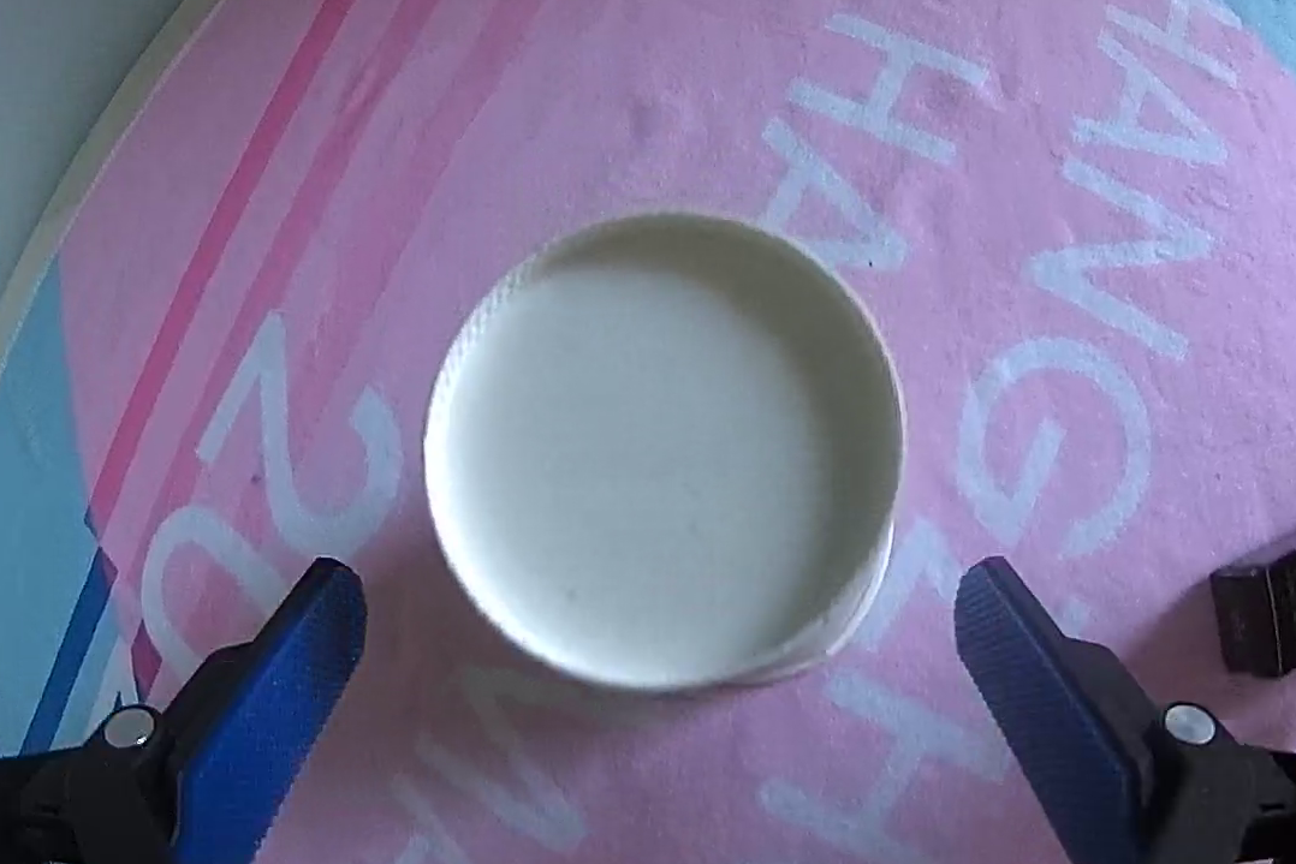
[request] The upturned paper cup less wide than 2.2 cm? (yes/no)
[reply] No.
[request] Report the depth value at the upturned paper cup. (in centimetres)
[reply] Approx. 7.7 cm.
